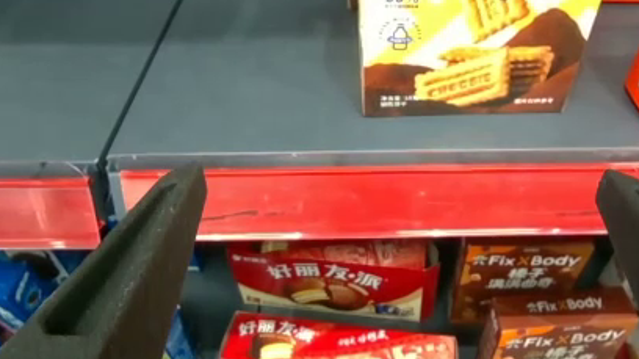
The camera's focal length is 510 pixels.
<question>Length of the straight line joining the point at (611, 152) and the point at (220, 104)? In mm, please. No need to be exact. Digits only.</question>
<answer>230</answer>
<question>Along the optical axis, what's the offset from the point at (611, 152) to the point at (220, 104)? In mm, please. No need to be exact. Digits only.</question>
<answer>52</answer>
<question>camera to the point at (516, 337) distance pls
In mm, please. No need to be exact. Digits only.</question>
<answer>486</answer>
<question>Looking at this photo, what's the depth of the point at (90, 38)? In mm, please. No need to be exact. Digits only.</question>
<answer>392</answer>
<question>The point at (321, 19) is how far from the camera? In mm, please. No need to be exact. Digits only.</question>
<answer>392</answer>
<question>For this image, determine the depth of the point at (389, 108). In mm, please. No need to be exact. Digits only.</question>
<answer>300</answer>
<question>the depth at the point at (542, 50)? In mm, please. No need to be exact. Digits only.</question>
<answer>272</answer>
